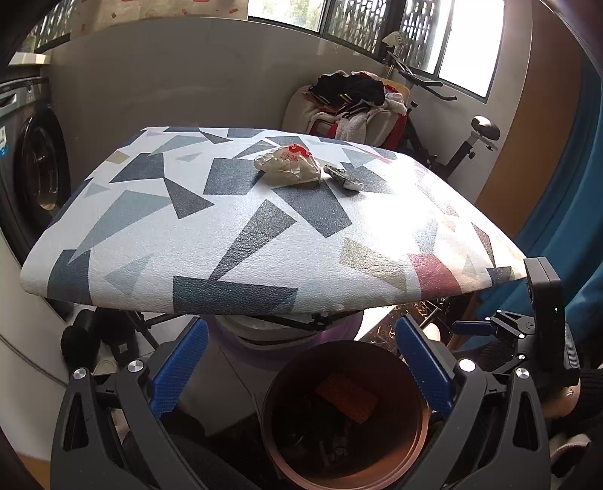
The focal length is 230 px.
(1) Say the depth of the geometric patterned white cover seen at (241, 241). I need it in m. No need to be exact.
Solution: about 0.25 m
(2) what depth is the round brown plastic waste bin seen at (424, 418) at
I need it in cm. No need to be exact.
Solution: about 25 cm
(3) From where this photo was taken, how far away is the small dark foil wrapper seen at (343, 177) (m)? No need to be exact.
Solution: about 0.37 m
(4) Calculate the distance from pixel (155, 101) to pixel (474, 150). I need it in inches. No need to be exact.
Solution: about 72 in
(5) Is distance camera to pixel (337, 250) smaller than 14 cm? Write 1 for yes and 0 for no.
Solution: 0
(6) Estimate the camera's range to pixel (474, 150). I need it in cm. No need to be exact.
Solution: about 106 cm
